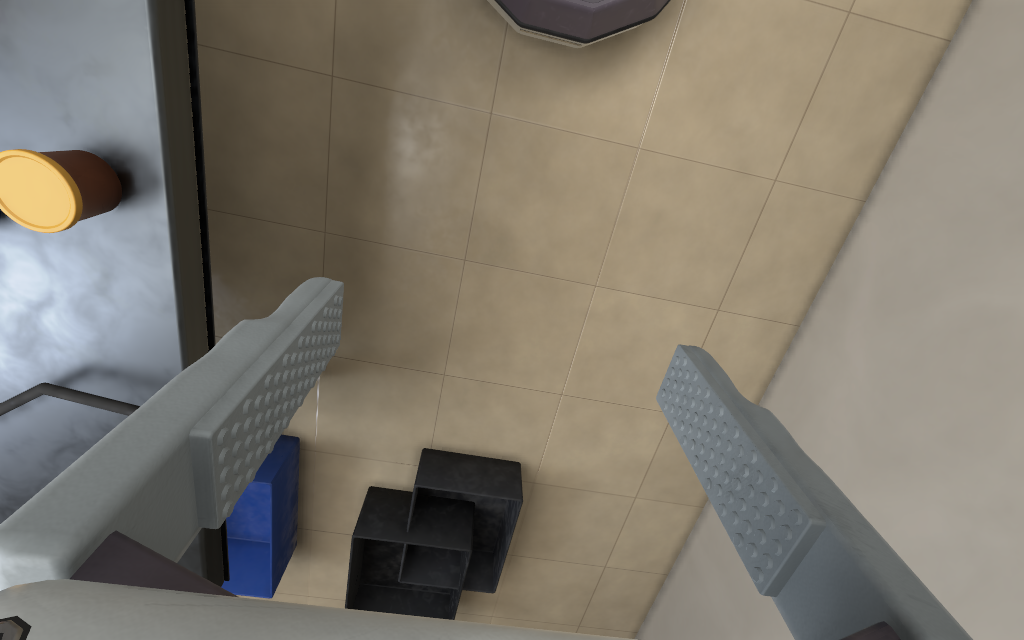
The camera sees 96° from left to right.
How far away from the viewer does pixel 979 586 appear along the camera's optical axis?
877mm

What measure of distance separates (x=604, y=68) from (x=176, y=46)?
929mm

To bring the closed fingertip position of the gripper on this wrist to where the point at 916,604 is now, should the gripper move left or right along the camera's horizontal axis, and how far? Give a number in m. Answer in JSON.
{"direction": "right", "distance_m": 0.063}

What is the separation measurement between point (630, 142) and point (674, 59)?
21.2 cm

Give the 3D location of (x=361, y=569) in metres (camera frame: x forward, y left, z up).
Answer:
(1.869, 0.613, -1.016)

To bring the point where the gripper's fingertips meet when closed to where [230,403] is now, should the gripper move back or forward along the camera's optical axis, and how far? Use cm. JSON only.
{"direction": "back", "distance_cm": 6.6}

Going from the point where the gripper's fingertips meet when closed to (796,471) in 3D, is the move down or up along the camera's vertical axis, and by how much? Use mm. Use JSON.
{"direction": "down", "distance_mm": 24}

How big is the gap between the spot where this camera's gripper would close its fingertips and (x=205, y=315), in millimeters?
696

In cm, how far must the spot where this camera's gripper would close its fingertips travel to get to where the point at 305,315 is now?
6.1

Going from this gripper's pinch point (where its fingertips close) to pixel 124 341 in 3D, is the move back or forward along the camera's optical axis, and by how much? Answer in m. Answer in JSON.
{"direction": "forward", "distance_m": 0.485}

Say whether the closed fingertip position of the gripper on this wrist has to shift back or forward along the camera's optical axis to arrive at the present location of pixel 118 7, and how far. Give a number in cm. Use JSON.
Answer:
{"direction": "forward", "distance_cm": 32.5}

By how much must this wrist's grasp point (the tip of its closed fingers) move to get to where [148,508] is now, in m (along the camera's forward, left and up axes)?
(-0.081, 0.051, -0.019)

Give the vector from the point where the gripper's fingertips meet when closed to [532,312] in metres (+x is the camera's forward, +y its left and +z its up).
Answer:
(1.273, -0.064, 0.031)

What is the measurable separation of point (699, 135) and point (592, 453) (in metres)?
1.089

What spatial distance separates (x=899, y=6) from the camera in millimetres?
1103

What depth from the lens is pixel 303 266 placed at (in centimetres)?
133.8

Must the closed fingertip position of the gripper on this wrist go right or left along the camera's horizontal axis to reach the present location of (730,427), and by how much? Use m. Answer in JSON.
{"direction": "right", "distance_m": 0.054}

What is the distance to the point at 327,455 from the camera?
5.361 ft

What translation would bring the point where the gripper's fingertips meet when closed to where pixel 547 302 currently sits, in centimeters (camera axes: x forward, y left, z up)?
(126.0, -10.9, 6.1)

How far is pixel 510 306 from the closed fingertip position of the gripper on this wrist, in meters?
1.263
